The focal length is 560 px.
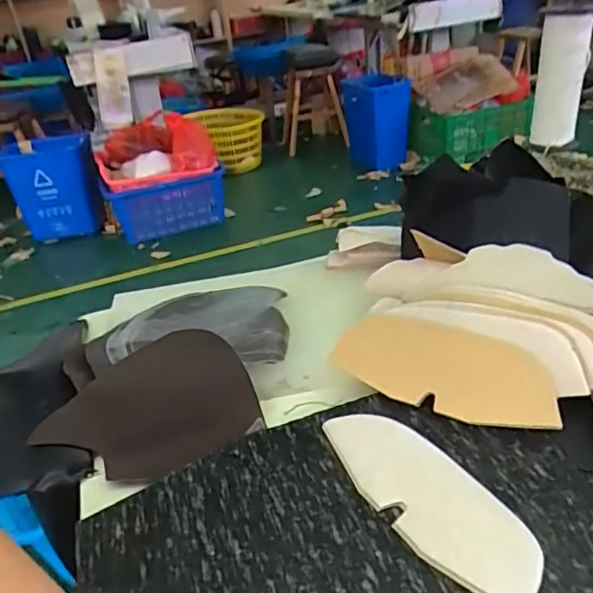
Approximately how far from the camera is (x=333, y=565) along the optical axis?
1.020ft

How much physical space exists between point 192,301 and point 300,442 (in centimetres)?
20.4

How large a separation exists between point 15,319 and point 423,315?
7.147 ft

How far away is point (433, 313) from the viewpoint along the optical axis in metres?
0.431

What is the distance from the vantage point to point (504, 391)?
0.389m

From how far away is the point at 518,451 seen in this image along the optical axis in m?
0.369

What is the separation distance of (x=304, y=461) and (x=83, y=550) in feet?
0.486

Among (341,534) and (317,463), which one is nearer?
(341,534)

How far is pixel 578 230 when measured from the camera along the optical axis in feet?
1.597

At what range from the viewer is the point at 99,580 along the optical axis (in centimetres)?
32.0

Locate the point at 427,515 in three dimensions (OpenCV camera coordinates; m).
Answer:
(0.077, 0.128, 0.327)

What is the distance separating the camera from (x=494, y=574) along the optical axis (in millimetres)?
291

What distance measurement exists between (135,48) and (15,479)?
2663 mm

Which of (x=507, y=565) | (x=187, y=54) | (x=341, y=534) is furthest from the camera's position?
(x=187, y=54)

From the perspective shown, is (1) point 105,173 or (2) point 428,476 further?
(1) point 105,173

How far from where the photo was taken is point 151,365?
47.3 cm

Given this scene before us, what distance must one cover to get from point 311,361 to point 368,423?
0.088m

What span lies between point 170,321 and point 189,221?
2423mm

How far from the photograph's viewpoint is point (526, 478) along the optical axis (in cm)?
34.9

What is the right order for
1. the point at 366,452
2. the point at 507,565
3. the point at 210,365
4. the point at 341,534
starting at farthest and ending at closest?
the point at 210,365, the point at 366,452, the point at 341,534, the point at 507,565

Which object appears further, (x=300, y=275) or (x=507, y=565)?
(x=300, y=275)

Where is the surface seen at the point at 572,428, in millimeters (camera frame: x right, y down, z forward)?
(186, 89, 377)

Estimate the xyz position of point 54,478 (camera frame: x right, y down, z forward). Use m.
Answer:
(-0.174, 0.131, 0.402)
